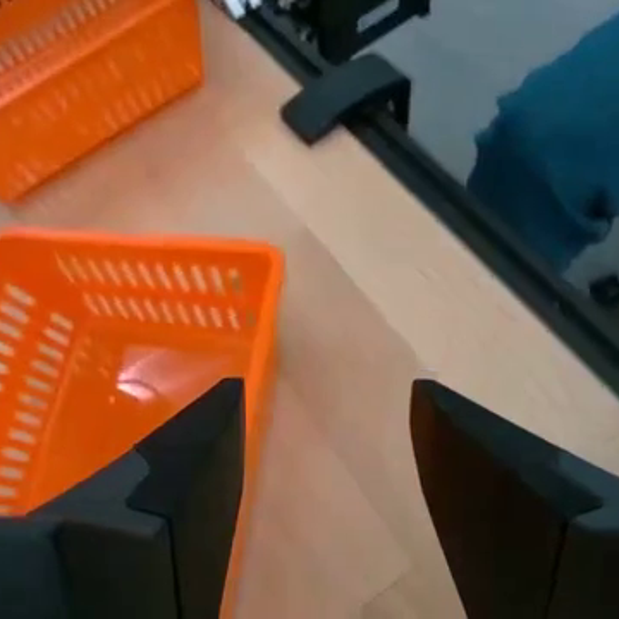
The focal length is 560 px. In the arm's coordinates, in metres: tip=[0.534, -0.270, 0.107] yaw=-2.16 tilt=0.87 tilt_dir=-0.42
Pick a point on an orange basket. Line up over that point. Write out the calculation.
Orange basket: pixel (19, 97)
Going straight down, the gripper lands at: (363, 501)
Error right in the image ~ -0.123 m
Error up in the image ~ 0.152 m
Image right, in the arm's axes = (cos(yaw), sin(yaw)) = (cos(-2.16), sin(-2.16)) = (-0.556, -0.831)
Image up, in the arm's axes = (-sin(yaw), cos(yaw)) = (0.831, -0.556)
Move = error right * image right + error up * image up = -0.123 * (-0.556, -0.831) + 0.152 * (0.831, -0.556) = (0.195, 0.018) m
New position = tip + move = (0.534, -0.270) + (0.195, 0.018) = (0.729, -0.252) m
Length of the move = sqrt(0.195**2 + 0.018**2) = 0.196 m
Lined up before the move (within 0.02 m)? 0.196 >= 0.02, so no
